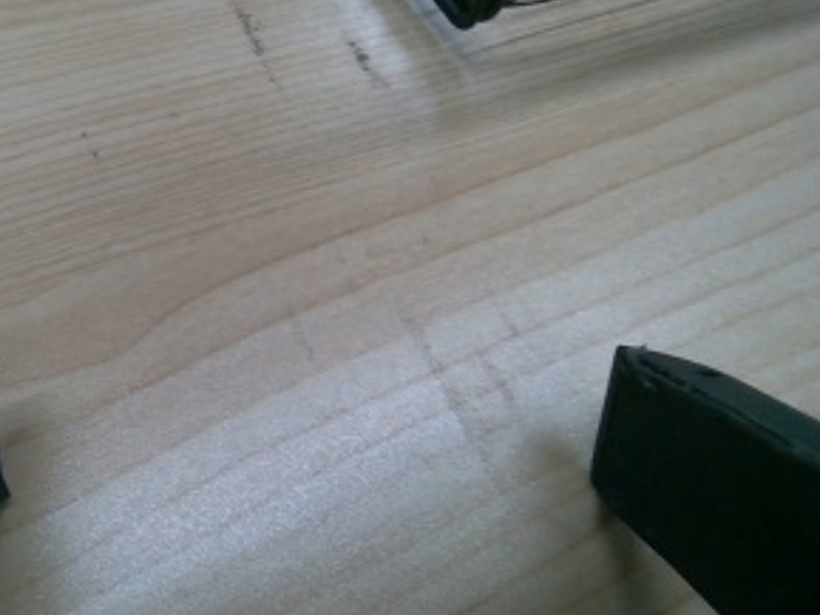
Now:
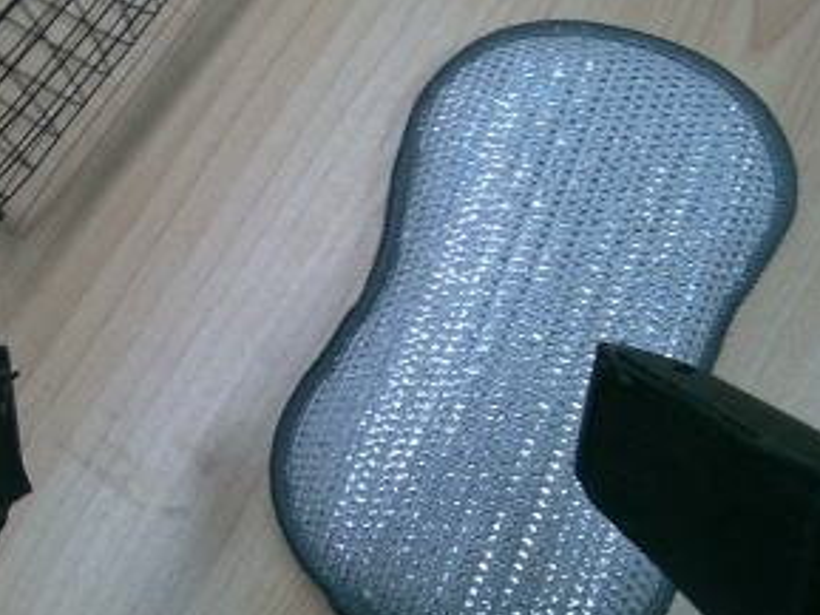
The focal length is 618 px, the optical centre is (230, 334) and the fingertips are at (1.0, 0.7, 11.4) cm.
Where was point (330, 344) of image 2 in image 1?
out of view
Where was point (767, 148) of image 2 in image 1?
out of view
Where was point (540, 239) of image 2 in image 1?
out of view
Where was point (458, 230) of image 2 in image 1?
out of view
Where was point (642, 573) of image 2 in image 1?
out of view
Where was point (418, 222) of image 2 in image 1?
out of view
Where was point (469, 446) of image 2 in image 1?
out of view
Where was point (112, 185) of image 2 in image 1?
[620, 77]
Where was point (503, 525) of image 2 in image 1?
out of view
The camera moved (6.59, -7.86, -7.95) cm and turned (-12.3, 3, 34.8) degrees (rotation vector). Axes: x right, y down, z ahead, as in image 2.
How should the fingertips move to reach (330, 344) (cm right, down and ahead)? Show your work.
Match in image 1: out of view, so can't triangulate
Estimated depth ≈ 18.0 cm
Right of the camera = (x − centre x) × depth ÷ focal length = (330 − 230) × 18.0 ÷ 618 = 2.9 cm
Down from the camera = (y − centre y) × depth ÷ focal length = (344 − 334) × 18.0 ÷ 618 = 0.3 cm
Offset = (right, down, depth) − fingertips = (2.9, 0.3, 18.0) − (1.0, 0.7, 11.4) = (1.9, -0.4, 6.6) cm
Between the fingers? no
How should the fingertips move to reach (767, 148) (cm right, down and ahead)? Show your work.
Match in image 1: out of view, so can't triangulate
Estimated depth ≈ 17.3 cm
Right of the camera ≈ 15.2 cm
Down from the camera ≈ -5.3 cm
Offset = (right, down, depth) − fingertips = (15.2, -5.3, 17.3) − (1.0, 0.7, 11.4) = (14.2, -6.0, 5.9) cm
Between the fingers? no
